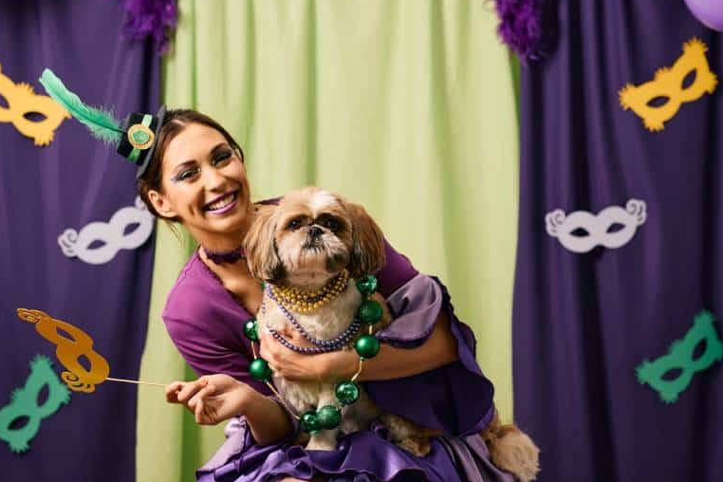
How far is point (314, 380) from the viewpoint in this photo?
159 centimetres

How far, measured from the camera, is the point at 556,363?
2.87 meters

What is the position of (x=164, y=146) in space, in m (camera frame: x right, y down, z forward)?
(-0.41, -0.20, 1.79)

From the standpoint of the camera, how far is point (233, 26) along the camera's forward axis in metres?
2.93

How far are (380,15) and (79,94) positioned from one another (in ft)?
3.53

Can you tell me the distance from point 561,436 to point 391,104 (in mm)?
1241

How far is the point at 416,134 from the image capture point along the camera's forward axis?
2843mm

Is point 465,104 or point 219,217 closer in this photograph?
point 219,217

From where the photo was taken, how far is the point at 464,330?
69.2 inches

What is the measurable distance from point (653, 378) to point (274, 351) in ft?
5.61

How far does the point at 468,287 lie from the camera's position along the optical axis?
9.48ft

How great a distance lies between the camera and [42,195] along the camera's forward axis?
9.92ft

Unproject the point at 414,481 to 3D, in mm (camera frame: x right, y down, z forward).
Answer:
(98, 447, 1610)

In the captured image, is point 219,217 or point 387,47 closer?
point 219,217

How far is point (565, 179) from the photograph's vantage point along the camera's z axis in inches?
112

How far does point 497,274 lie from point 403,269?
3.61 ft

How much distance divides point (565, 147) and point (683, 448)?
106cm

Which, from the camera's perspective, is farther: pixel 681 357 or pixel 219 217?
pixel 681 357

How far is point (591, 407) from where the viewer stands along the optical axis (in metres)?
2.87

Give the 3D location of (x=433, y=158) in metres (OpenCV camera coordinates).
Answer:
(0.23, -0.27, 2.83)

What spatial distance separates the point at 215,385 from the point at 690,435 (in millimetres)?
1886
